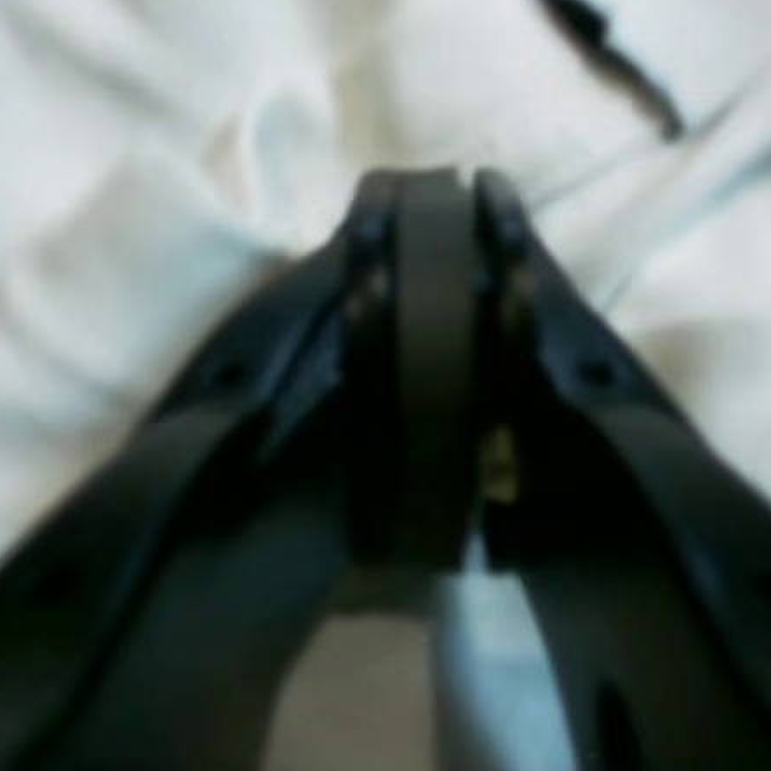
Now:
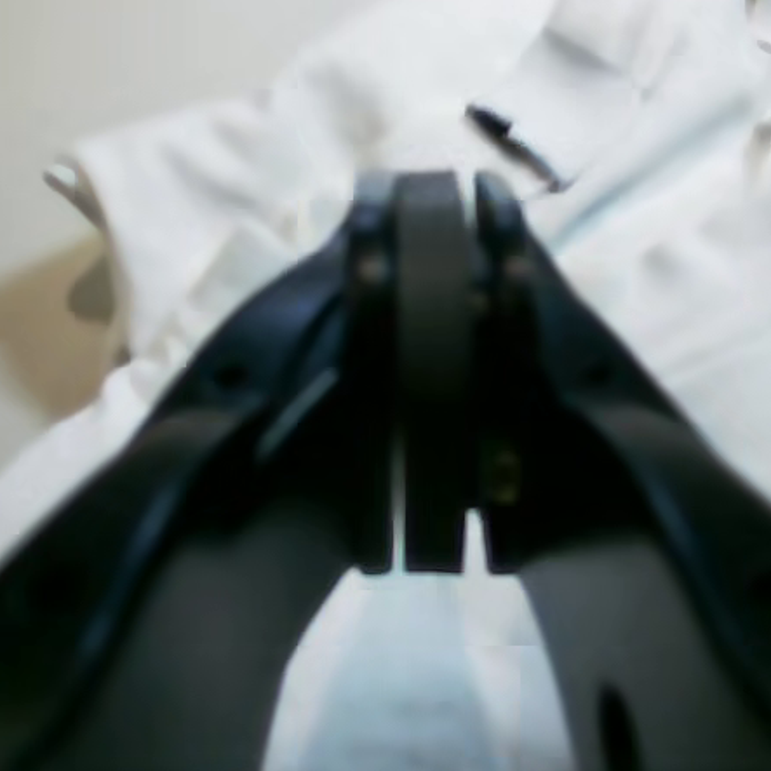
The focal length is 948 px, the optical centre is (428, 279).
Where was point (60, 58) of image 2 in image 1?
out of view
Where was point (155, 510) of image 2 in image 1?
on the gripper
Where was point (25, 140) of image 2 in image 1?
out of view
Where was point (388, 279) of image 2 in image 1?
on the gripper
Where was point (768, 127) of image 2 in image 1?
out of view
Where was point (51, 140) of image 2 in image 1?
out of view
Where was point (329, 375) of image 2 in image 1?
on the gripper
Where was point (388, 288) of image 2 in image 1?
on the gripper
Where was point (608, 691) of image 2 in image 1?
on the gripper
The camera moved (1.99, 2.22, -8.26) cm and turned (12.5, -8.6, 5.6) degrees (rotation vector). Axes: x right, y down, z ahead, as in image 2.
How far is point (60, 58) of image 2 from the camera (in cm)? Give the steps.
Same point in image 1: out of view, so can't triangulate
Depth: about 26.4 cm
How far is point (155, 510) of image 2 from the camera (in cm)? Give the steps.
Same point in image 1: it moves with the camera, so can't triangulate
Depth: about 7.0 cm
